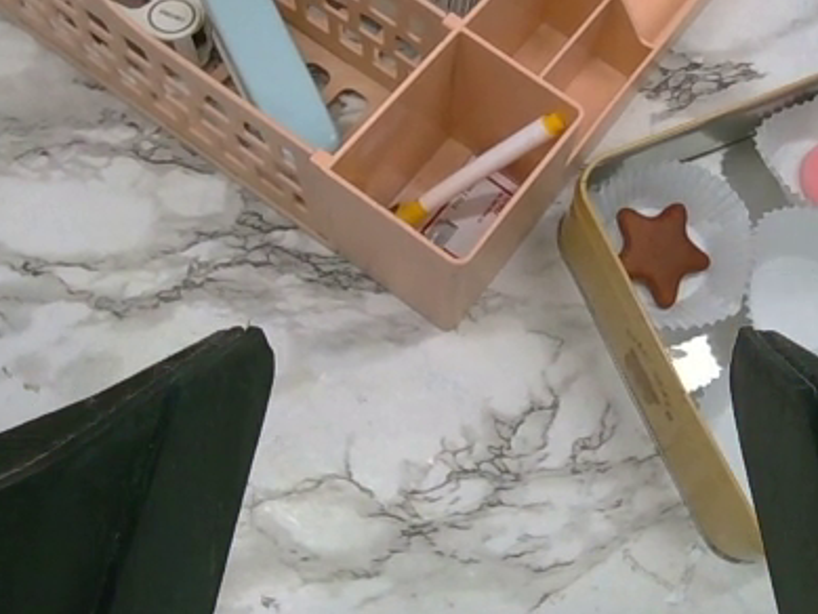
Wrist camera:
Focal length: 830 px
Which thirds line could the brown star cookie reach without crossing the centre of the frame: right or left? Right
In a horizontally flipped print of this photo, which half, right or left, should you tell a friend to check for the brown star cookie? Left
